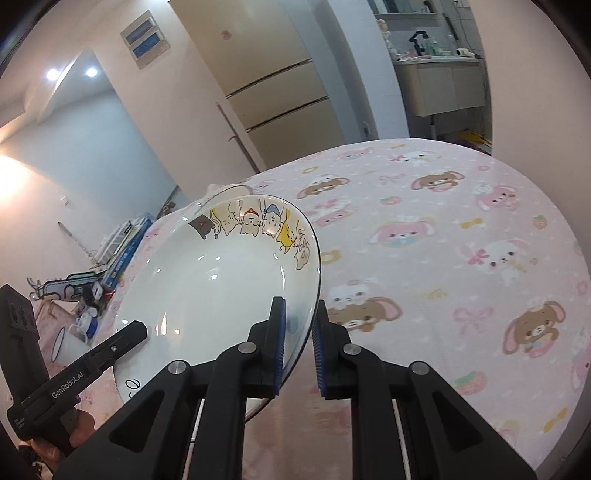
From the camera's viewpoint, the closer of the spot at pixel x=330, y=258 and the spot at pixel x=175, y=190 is the spot at pixel x=330, y=258.
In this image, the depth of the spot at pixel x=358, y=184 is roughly 0.37m.
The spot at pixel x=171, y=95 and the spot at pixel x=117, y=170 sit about 1.82m from each other.
